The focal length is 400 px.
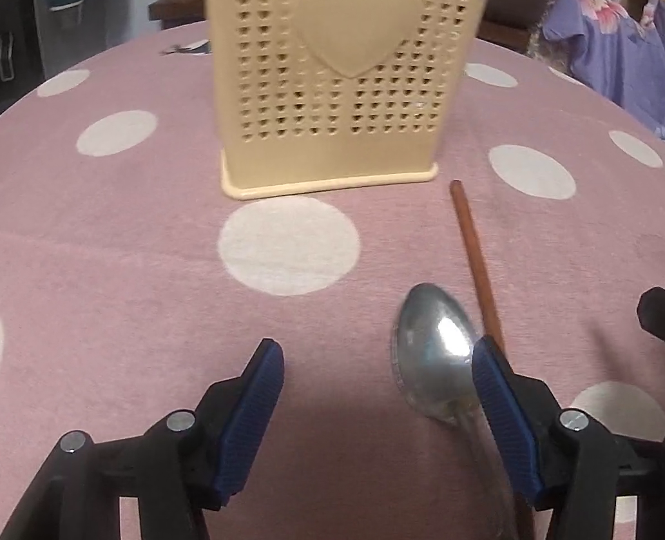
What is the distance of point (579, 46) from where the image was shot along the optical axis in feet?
1.870

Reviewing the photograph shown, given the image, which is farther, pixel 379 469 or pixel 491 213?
pixel 491 213

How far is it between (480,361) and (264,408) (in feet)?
0.197

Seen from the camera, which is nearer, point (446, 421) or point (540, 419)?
point (540, 419)

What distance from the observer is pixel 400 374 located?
0.481 ft

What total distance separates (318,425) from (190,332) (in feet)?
0.216

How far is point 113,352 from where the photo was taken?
0.149 meters

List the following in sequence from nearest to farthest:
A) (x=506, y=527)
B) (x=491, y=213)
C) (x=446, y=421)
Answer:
(x=506, y=527) < (x=446, y=421) < (x=491, y=213)

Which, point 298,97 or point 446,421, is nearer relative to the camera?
point 446,421

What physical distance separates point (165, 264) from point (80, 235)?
0.065 m

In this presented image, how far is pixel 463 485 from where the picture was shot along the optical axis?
121 millimetres

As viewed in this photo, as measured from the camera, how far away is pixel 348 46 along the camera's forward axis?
159mm

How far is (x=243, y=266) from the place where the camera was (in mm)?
184

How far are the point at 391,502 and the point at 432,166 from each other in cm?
19.2

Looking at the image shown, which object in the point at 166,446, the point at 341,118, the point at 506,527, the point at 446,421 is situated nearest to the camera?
the point at 166,446

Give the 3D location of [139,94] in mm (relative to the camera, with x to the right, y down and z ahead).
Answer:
(-183, -156, 307)

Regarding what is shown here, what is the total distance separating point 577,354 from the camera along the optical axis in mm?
156

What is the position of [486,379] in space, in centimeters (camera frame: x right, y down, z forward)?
(4.0, 3.0, 9.6)

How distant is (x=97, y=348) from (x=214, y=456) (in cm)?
11.1

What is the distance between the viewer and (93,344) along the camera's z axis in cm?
15.0

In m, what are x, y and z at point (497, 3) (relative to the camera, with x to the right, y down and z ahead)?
(0.294, -0.495, 0.564)

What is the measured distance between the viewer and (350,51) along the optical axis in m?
0.162

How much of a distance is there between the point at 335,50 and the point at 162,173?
5.30 inches
